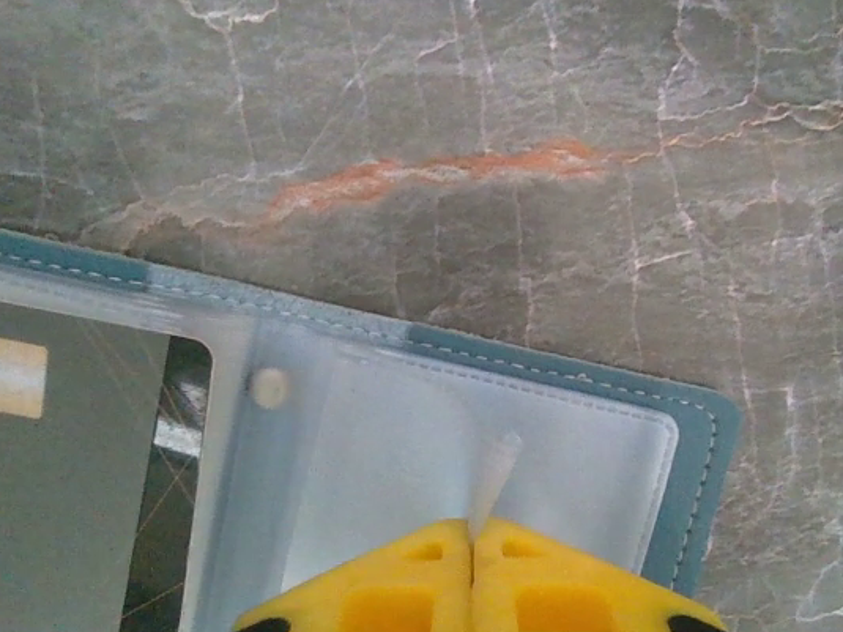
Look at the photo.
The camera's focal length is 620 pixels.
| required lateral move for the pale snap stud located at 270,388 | Left. |
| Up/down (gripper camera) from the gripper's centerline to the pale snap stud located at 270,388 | Up. |
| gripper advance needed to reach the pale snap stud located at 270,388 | 2 centimeters. |
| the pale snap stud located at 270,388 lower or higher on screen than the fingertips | Higher. |
